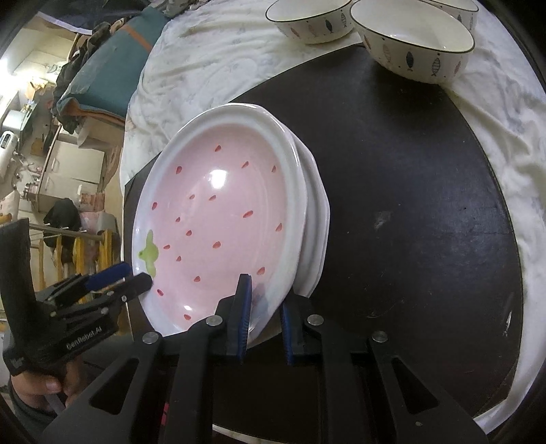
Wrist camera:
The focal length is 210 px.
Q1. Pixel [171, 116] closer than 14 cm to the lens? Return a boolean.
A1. False

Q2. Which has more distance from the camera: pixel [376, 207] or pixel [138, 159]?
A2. Pixel [138, 159] is the farther one.

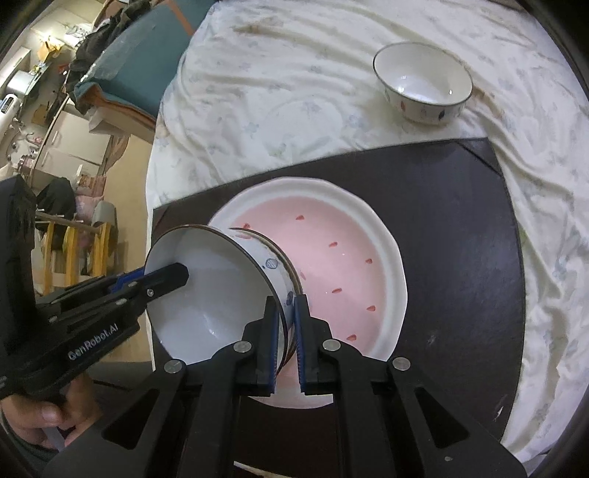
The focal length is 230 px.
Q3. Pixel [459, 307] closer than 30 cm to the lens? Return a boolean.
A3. True

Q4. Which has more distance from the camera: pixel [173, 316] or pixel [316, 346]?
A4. Pixel [173, 316] is the farther one.

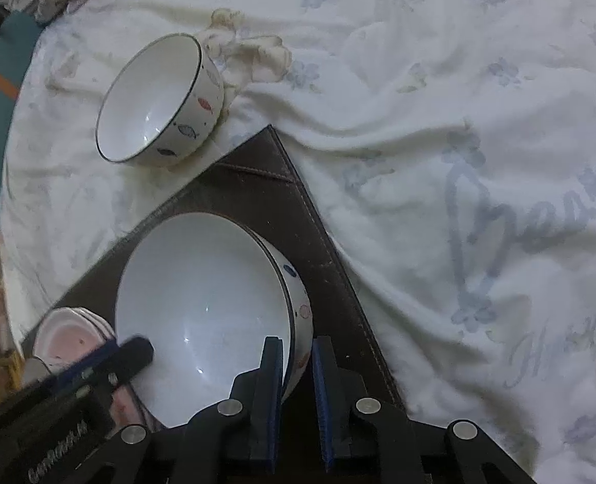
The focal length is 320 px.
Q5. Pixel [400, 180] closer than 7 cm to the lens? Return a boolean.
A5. False

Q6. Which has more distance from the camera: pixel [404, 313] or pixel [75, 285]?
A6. Pixel [75, 285] is the farther one.

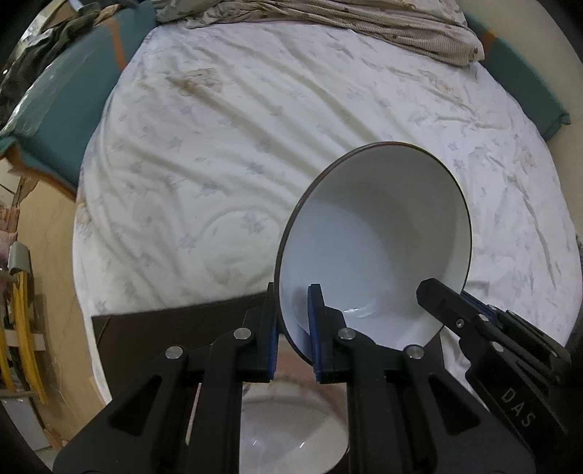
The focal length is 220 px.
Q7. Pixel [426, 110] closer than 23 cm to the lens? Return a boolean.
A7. False

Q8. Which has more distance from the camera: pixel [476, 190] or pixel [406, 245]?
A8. Pixel [476, 190] is the farther one.

